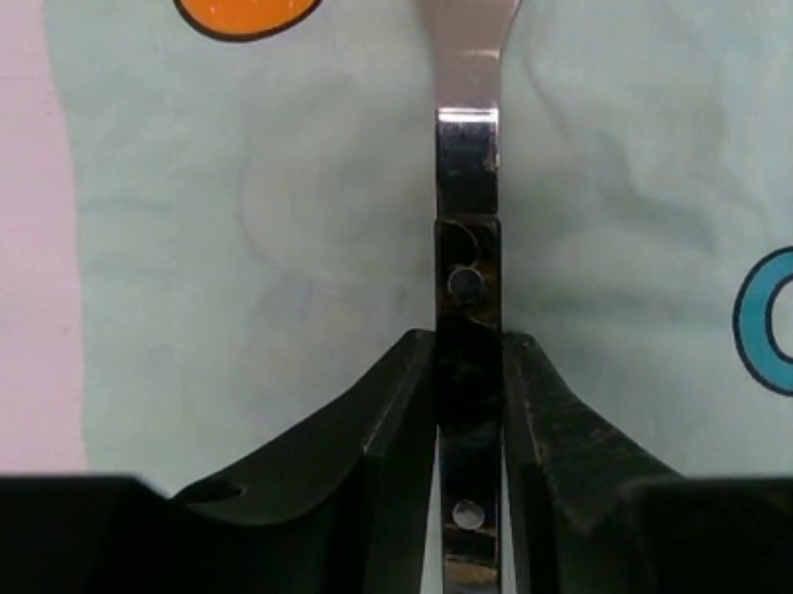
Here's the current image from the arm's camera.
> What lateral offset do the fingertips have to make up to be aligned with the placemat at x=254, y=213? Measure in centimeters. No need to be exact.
Approximately 4 centimeters to the left.
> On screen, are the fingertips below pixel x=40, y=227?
Yes.
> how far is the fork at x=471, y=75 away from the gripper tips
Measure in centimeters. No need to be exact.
Something like 5 centimeters.
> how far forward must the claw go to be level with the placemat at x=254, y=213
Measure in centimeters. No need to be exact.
Roughly 3 centimeters ahead of the tips.
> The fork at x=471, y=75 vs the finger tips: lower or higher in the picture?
The fork at x=471, y=75 is higher in the picture.
